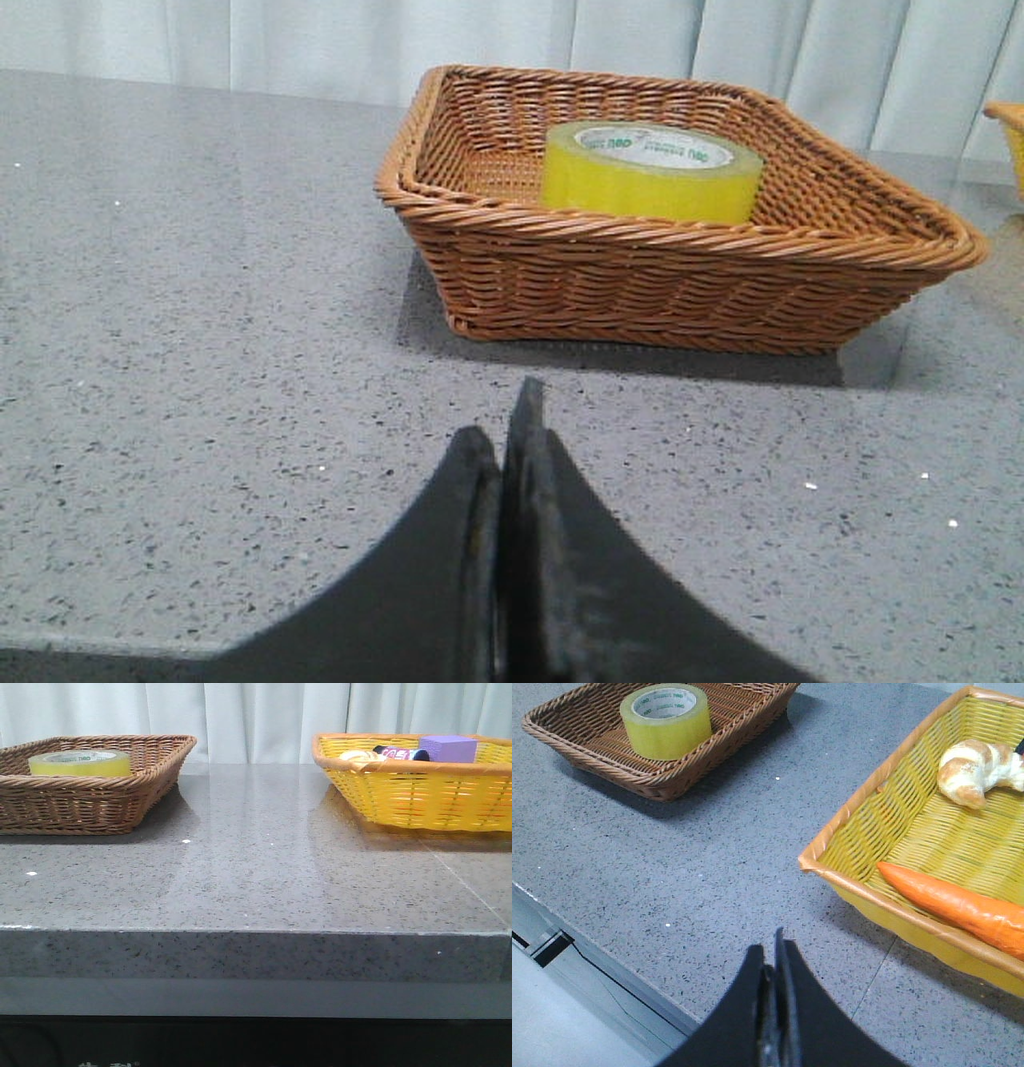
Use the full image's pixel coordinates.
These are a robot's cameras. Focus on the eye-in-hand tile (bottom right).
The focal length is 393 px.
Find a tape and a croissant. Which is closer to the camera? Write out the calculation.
Tape: at (666, 720), depth ≈ 47.5 cm
Croissant: at (976, 768), depth ≈ 41.7 cm
Comparison: 41.7 < 47.5
Answer: croissant
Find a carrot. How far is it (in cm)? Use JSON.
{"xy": [960, 908], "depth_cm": 31.1}
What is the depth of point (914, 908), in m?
0.340
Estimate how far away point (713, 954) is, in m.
0.339
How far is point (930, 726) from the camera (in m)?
0.449
